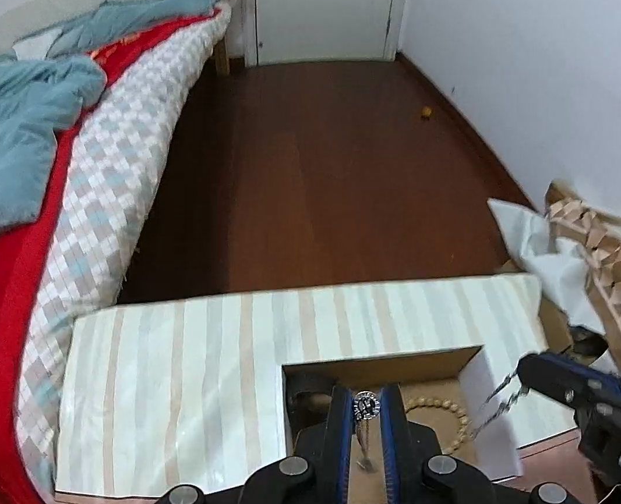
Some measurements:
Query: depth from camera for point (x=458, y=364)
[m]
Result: 0.296 m or so.
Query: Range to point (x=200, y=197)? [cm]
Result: It's 118.2 cm away.
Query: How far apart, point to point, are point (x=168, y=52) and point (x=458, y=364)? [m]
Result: Somewhere around 1.151 m.
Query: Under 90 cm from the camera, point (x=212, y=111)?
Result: nope
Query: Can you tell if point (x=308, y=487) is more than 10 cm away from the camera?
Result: nope
